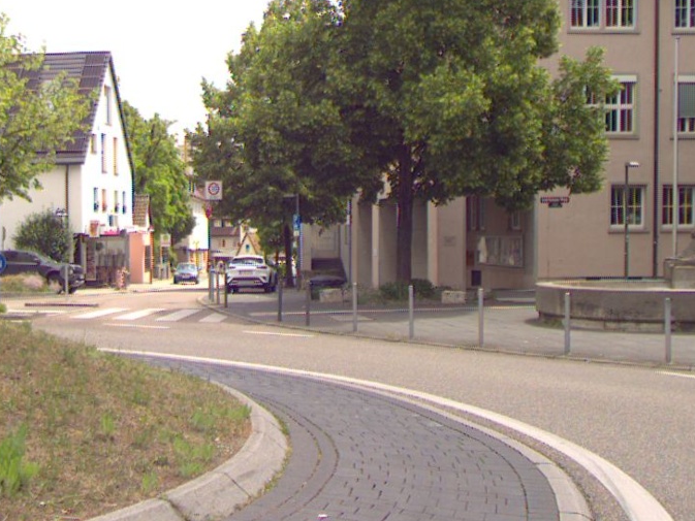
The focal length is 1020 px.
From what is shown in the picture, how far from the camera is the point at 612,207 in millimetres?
39325

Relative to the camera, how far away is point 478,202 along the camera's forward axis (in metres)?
43.9

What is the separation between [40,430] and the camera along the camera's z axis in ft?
19.9

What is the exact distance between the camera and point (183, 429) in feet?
22.6

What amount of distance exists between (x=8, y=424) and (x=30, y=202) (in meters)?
47.0

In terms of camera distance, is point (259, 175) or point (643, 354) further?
point (259, 175)

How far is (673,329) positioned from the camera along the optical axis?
18.7 m

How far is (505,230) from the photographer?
1594 inches

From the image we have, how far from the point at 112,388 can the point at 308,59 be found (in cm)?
2126

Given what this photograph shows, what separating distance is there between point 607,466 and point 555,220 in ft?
102

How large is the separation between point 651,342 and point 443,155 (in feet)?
33.0

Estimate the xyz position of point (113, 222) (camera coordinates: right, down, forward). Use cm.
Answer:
(-1240, -193, 5242)

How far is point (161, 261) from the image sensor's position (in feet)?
256

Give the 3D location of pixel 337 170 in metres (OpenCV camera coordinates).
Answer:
(-0.37, -2.34, 27.74)

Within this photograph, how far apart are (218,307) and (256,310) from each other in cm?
104

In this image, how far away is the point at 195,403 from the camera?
7.66 meters

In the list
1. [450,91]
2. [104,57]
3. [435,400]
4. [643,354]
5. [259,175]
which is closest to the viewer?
[435,400]

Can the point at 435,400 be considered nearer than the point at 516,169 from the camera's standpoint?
Yes

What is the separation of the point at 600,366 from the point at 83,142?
40.8 metres

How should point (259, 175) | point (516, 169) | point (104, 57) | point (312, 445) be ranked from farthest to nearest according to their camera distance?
point (104, 57), point (259, 175), point (516, 169), point (312, 445)

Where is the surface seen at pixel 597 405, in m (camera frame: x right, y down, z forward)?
(2.41, 1.38, 10.56)

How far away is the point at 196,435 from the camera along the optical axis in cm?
677

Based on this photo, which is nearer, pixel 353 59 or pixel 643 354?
pixel 643 354
